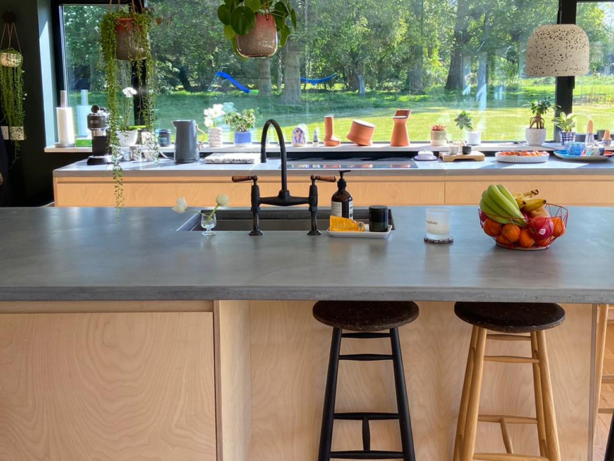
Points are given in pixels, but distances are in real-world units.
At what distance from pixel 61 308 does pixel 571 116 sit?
390 centimetres

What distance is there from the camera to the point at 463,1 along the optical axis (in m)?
4.84

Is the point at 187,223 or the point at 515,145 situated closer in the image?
the point at 187,223

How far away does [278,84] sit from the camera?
5.10 meters

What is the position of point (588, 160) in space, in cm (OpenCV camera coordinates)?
(178, -44, 445)

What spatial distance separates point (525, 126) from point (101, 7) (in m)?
3.08

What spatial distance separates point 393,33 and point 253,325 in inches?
122

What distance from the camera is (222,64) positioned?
5072 millimetres

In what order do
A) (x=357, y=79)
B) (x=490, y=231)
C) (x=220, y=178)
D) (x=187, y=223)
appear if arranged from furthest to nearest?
(x=357, y=79), (x=220, y=178), (x=187, y=223), (x=490, y=231)

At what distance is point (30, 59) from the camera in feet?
15.8

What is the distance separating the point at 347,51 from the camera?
4998 millimetres

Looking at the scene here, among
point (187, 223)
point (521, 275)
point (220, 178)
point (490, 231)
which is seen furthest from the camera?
point (220, 178)

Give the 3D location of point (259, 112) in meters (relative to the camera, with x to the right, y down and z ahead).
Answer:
(-0.34, -0.85, 5.13)

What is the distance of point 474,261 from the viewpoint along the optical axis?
2.15 m

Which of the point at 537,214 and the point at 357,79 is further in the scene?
the point at 357,79

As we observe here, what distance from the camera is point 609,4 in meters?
4.72

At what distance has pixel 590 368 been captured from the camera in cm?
244

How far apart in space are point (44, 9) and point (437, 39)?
268cm

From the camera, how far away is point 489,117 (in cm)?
503

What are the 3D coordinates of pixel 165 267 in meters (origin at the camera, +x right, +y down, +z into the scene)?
(-0.41, 0.11, 2.15)

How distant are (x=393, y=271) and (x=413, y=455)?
24.8 inches

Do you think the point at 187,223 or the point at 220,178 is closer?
the point at 187,223

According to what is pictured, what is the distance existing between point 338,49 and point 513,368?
122 inches
